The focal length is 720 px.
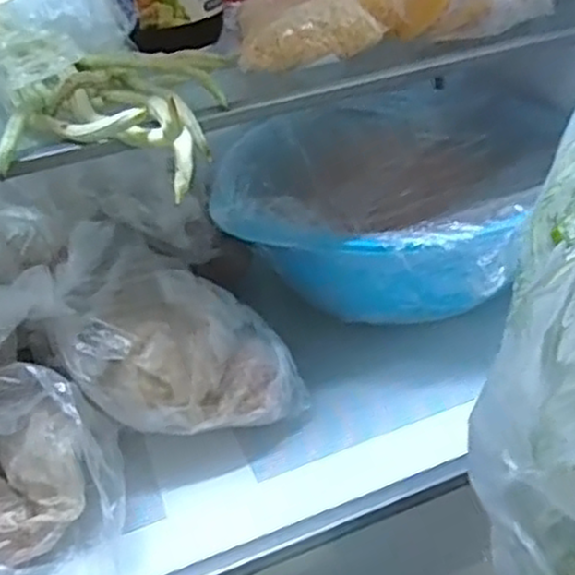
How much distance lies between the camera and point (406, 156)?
0.596m

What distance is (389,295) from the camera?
50.1 cm

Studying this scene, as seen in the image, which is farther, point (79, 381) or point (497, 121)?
point (497, 121)

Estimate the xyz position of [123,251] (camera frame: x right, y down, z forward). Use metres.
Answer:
(-0.109, -0.024, 0.481)

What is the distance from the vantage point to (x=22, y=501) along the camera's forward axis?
41.3cm

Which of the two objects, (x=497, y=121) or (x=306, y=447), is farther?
(x=497, y=121)

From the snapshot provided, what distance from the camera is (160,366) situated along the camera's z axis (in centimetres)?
41.9

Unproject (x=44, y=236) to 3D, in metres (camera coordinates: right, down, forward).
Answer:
(-0.158, -0.033, 0.474)

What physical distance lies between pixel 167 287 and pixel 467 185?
0.250 metres

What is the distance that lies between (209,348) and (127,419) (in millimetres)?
62

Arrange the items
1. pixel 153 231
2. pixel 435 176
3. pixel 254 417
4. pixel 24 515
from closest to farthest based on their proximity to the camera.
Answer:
pixel 24 515
pixel 254 417
pixel 153 231
pixel 435 176

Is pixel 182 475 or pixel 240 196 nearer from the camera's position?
pixel 182 475

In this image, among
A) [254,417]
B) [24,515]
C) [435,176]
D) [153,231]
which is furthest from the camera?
[435,176]

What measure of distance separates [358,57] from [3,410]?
283 millimetres

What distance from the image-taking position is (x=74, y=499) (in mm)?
417

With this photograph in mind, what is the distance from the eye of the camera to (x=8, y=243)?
46.3 cm

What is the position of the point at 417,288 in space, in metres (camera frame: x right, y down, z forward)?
(0.088, 0.000, 0.490)

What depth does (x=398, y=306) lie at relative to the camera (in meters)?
0.509

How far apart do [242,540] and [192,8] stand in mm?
327

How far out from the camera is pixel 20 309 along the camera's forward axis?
0.413 meters

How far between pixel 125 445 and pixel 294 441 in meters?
0.110

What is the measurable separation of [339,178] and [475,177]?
0.353 feet

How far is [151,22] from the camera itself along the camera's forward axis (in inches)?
18.19
